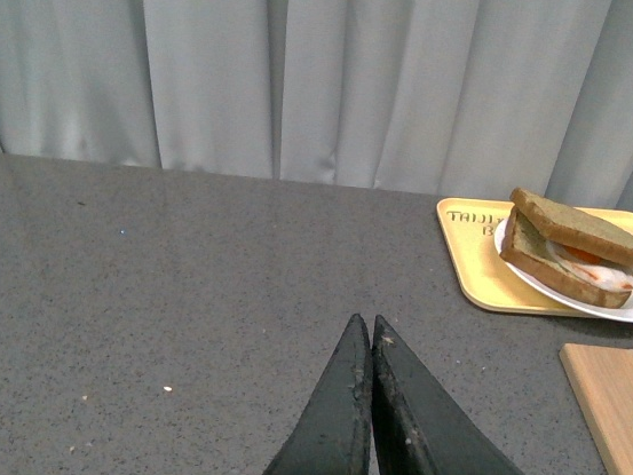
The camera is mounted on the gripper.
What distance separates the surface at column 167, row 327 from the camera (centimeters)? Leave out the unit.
43.5
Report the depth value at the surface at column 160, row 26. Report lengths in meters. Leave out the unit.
0.593
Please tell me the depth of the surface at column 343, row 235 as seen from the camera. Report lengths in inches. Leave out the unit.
23.3
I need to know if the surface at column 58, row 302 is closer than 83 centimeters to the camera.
yes
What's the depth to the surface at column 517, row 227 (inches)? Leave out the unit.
21.1
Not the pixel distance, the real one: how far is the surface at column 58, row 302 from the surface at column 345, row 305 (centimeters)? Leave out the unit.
29.0
